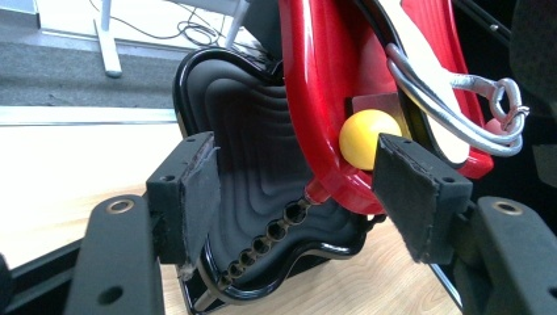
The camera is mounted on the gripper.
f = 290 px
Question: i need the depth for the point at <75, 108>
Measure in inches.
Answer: Roughly 46.4 in.

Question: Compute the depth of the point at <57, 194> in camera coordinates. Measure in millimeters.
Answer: That's 375 mm.

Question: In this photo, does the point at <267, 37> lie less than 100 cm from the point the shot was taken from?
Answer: no

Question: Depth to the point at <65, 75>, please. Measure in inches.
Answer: The point at <65, 75> sits about 49.8 in away.

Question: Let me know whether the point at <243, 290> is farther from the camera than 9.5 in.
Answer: yes

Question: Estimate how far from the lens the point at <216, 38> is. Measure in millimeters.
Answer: Looks like 2085 mm.

